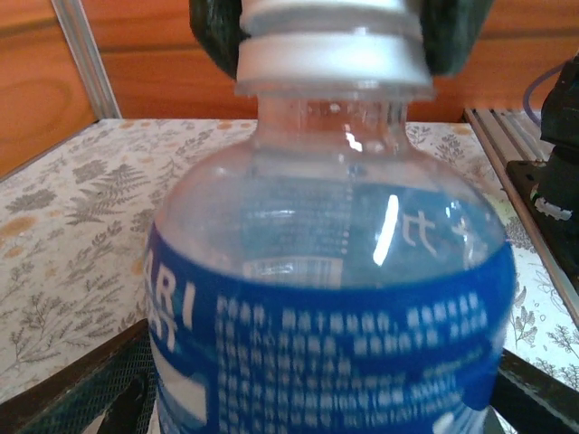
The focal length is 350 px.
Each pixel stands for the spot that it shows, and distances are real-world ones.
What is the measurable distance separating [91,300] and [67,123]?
1.720 feet

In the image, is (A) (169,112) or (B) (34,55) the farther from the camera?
(A) (169,112)

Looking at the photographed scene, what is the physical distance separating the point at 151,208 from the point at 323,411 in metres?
0.428

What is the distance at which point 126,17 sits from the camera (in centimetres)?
65.5

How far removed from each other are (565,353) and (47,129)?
809mm

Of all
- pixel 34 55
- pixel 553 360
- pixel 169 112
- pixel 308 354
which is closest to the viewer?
pixel 308 354

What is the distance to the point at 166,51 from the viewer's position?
675 millimetres

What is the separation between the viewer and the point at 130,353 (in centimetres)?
7.0

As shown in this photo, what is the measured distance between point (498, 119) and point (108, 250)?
0.615 metres

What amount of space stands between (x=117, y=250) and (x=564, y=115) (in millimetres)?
452

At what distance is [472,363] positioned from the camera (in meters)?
0.061

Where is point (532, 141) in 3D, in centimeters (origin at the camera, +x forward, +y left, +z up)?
(51.6, -35.8, 11.0)

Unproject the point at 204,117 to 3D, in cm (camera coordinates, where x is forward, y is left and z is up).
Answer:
(73.7, 17.8, 20.5)

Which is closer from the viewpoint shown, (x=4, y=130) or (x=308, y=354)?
(x=308, y=354)

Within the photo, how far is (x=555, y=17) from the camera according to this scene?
21.06 inches

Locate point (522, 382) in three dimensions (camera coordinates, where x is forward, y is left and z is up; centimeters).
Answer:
(5.9, -4.0, -2.8)

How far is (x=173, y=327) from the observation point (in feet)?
0.209

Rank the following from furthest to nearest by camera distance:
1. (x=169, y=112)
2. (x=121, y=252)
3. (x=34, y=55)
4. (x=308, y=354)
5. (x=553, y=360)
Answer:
(x=169, y=112)
(x=34, y=55)
(x=121, y=252)
(x=553, y=360)
(x=308, y=354)

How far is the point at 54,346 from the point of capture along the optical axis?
28.5cm

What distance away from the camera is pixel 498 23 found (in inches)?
21.69

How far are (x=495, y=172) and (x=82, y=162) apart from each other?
0.612 meters

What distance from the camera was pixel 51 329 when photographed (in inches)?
11.79

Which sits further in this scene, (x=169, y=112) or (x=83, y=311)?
(x=169, y=112)
